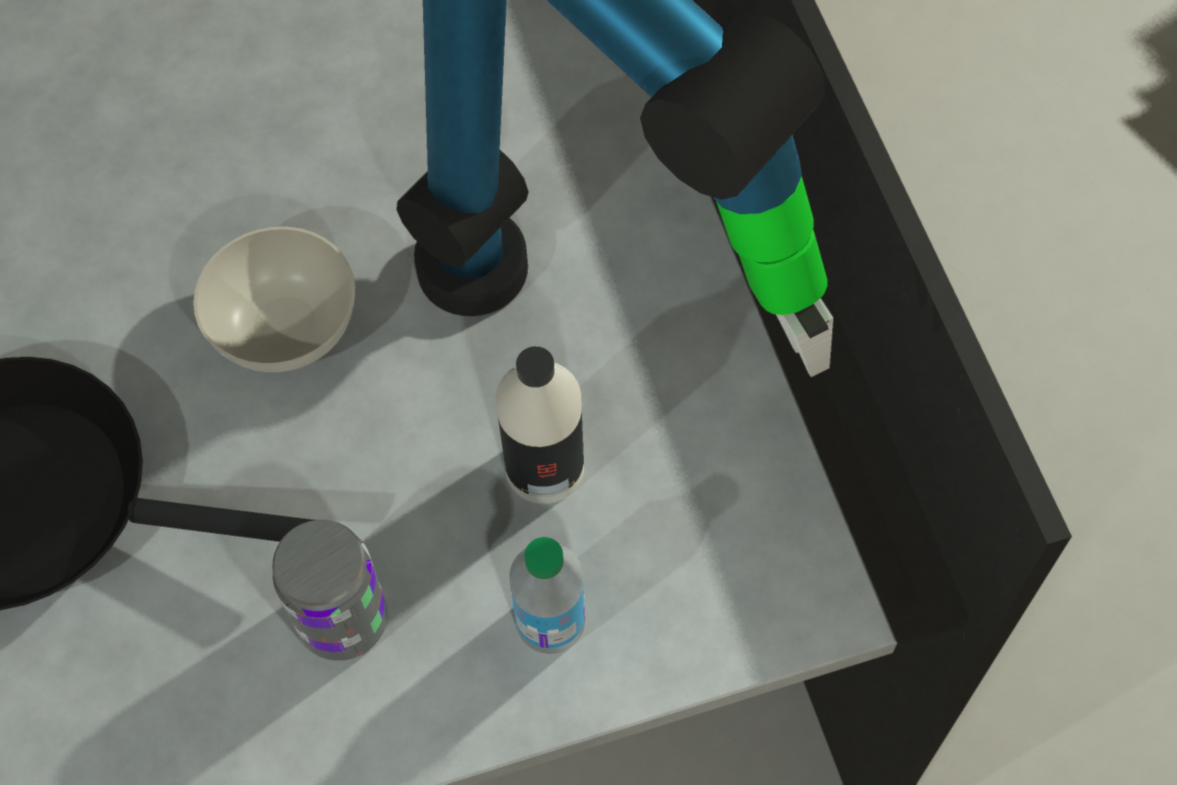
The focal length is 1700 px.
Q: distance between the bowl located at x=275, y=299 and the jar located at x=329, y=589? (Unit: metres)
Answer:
Looks like 0.37 m.
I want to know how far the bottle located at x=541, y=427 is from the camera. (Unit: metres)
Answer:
Somewhere near 1.37 m.
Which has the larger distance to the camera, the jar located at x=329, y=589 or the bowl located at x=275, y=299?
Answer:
The bowl is the farther one.
